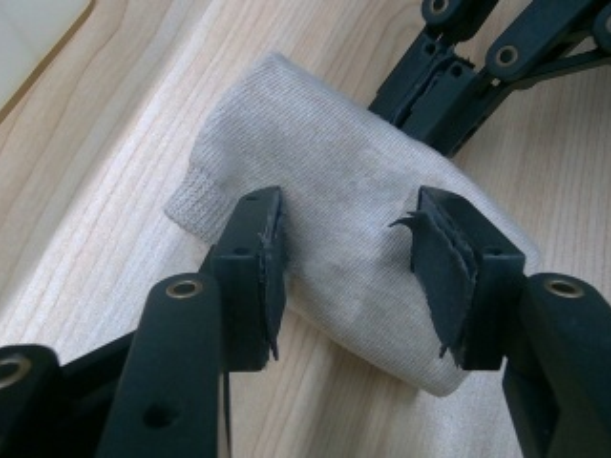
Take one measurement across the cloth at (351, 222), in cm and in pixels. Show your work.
Physical span ≈ 5.2 cm
Opposite edges: (295, 310), (406, 137)
Span in pixels = √((406 − 295)² + (310 − 137)²) = 206 px
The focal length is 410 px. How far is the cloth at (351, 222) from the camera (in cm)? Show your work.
Distance from the camera = focal length × physical span ÷ span in pixels = 410 × 5.2 ÷ 206 = 10.3 cm
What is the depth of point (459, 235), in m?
0.077
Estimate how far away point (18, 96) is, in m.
0.148
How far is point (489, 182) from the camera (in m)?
0.141
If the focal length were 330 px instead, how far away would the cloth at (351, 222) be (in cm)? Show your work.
Distance from the camera = focal length × physical span ÷ span in pixels = 330 × 5.2 ÷ 206 = 8.3 cm
